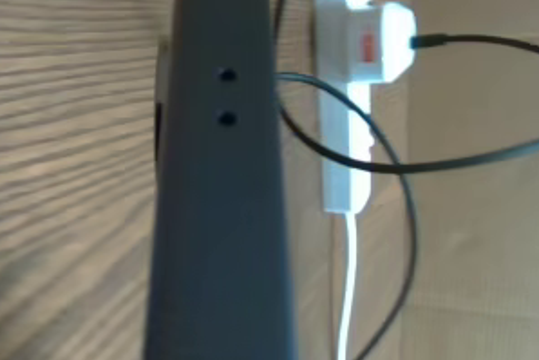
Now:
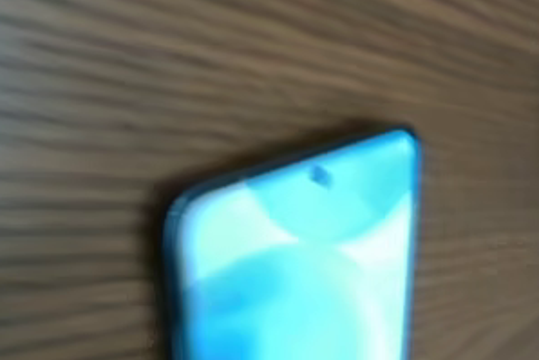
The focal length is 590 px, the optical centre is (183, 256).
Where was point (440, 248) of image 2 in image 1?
[40, 135]
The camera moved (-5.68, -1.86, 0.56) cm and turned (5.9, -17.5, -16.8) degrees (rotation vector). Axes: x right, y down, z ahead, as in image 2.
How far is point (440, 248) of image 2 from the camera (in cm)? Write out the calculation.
Match in image 1: (40, 135)
Lens distortion: small
With the camera's turn undone = (40, 135) rotated by (-5.9, 17.5, 16.8) degrees = (252, 190)
Shift in x = 252 - 440 = -188 px
Pixels from centre = 252 - 183 = 69 px
Depth = (focal length * move right - pixels from centre * move ahead) / shift = (590 * (-5.68) - 69 * 0.56) / (-188) = (-3351.2 - 38.64) / (-188) = -3389.84 / (-188) = 18.0 cm
